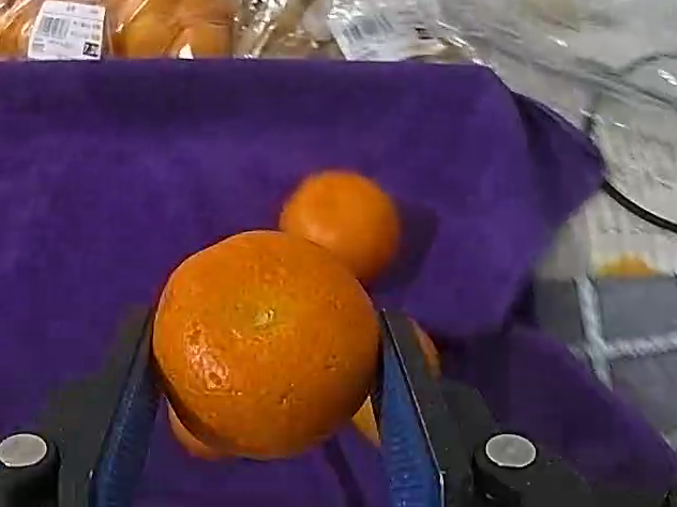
Nudging the purple towel @ 89,175 so it sits further from the image's vertical centre line means moving it which way, left or right? Left
Mirror this picture across its vertical midline: is the purple towel @ 89,175 now left or right of centre? Right
